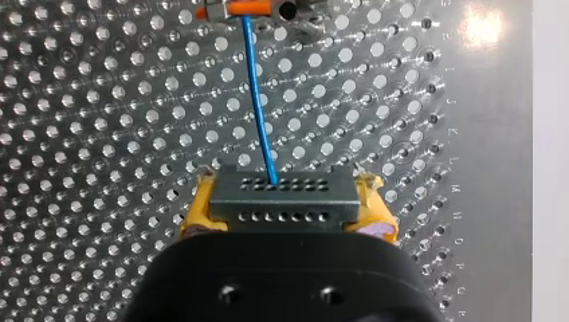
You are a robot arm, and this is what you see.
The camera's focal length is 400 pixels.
The distance between the lens and the grey multi-hole connector at 279,204 is 12.0 cm.
The estimated depth of the spot at 466,306 from the camera is 30.0 cm.
The range from the camera to the spot at 105,20 is 27.1 cm.
The spot at 255,161 lies at roughly 28.8 cm from the camera.
The spot at 548,205 lies at roughly 27.2 cm from the camera.
Measured from the camera, the spot at 38,231 sits behind the spot at 554,19 by 9.1 cm.
As far as I can tell, the spot at 110,149 is 29.8 cm from the camera.
